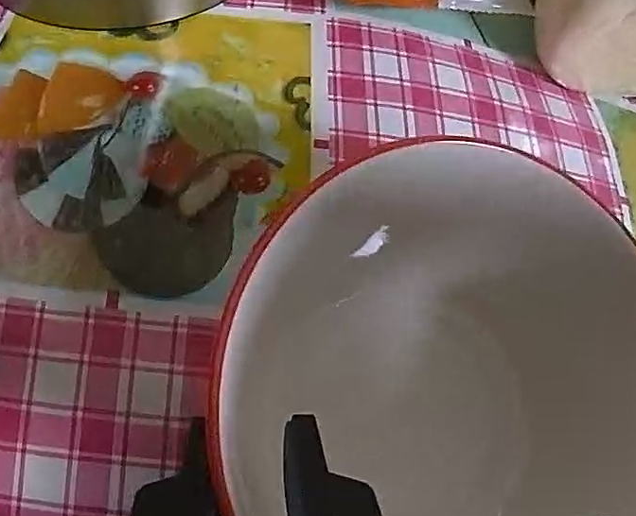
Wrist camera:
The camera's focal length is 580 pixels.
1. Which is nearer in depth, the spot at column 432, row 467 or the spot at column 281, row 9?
the spot at column 432, row 467
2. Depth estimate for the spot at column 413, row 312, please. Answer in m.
approx. 0.165 m
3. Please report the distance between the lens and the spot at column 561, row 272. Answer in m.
approx. 0.141 m
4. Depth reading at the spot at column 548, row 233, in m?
approx. 0.138 m
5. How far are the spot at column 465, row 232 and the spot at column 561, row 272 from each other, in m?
approx. 0.028 m
